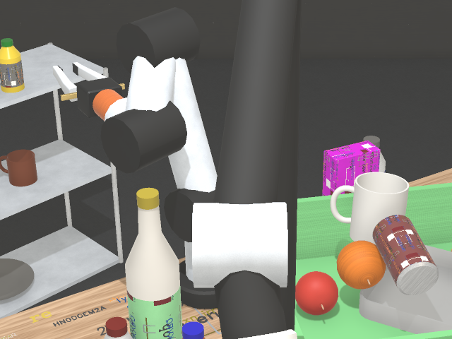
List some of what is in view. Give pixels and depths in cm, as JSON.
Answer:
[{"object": "mug", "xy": [372, 202], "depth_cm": 153.4}, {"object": "can", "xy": [405, 255], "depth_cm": 143.9}]

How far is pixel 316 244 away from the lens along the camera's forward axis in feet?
5.507

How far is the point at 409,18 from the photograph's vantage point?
4.241 m

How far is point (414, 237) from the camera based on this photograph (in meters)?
1.470

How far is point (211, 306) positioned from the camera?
5.135ft

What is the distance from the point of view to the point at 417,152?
353.8cm

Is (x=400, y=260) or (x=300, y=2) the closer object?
(x=300, y=2)

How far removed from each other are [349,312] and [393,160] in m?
1.990

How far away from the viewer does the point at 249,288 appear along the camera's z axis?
71.8 centimetres

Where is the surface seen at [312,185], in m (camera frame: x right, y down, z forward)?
(0.299, 0.055, 3.334)

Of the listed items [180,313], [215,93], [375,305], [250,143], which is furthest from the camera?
[215,93]

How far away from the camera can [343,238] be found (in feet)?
5.519

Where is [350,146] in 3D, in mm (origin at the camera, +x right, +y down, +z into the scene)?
(219, -40, 1694)

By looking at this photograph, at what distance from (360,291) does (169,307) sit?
1.145 ft

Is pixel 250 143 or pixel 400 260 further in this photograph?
pixel 400 260

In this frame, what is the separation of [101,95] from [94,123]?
2306mm

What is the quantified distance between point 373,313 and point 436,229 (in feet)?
0.854

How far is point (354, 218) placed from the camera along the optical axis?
1.573 meters
